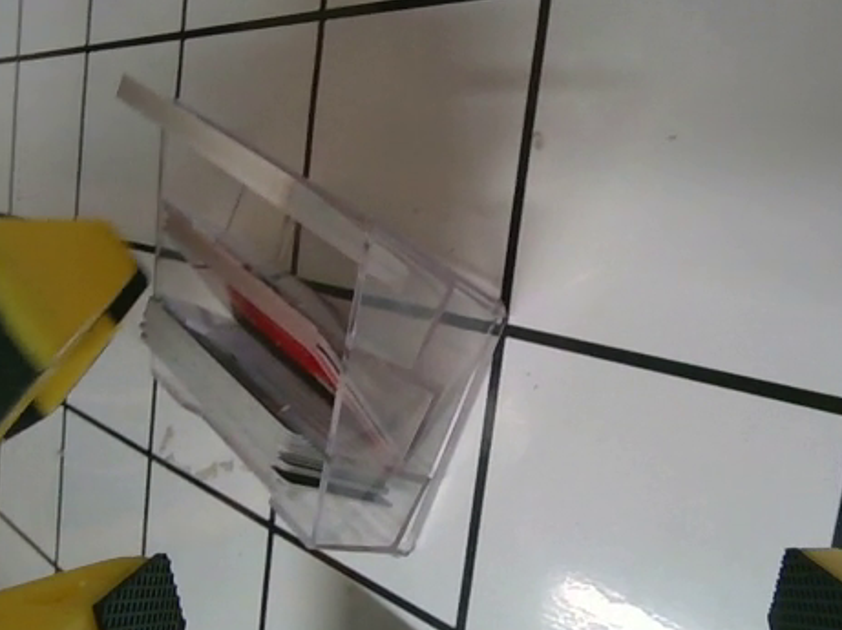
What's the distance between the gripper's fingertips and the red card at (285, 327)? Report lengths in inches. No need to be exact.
5 in
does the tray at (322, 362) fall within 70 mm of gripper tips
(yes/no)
no
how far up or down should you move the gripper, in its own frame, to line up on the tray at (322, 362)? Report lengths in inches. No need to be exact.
1 in down
